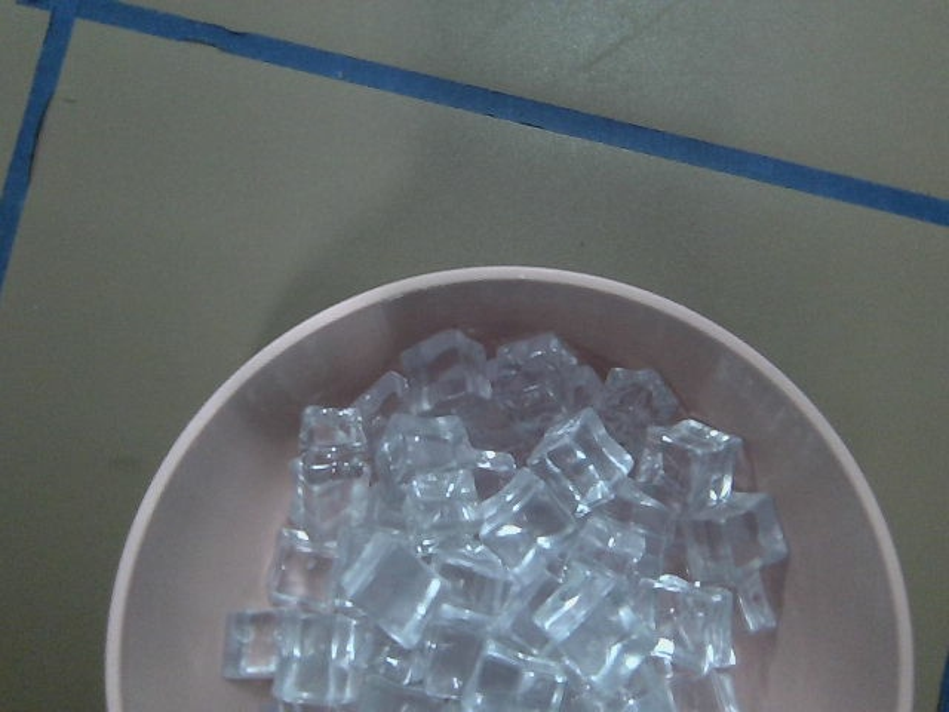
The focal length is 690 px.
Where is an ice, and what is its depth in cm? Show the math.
Position in the image: (579, 459)
Edges: (552, 428), (611, 492)
Size in the image = √((611 − 552)² + (492 − 428)²) = 87 px
True size ≈ 2.7 cm
Distance = focal length × true size / size in the image = 690 × 2.7 / 87 = 21.4 cm
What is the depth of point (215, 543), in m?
0.205
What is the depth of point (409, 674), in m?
0.199
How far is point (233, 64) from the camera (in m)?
0.271
